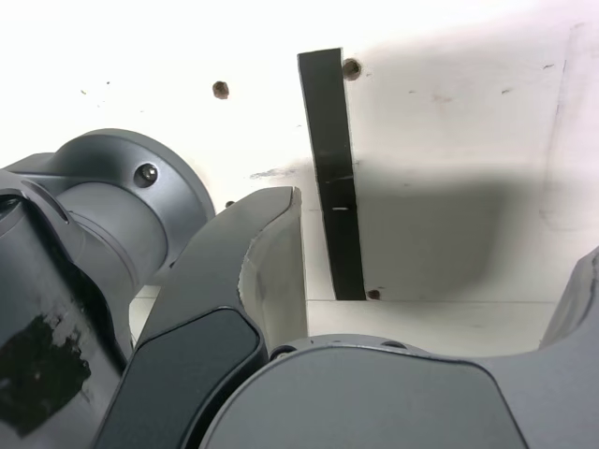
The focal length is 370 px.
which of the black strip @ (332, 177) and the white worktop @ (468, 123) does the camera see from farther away The black strip.
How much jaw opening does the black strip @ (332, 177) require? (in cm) About 2.0 cm.
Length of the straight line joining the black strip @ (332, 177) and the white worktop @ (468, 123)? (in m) About 0.069 m.
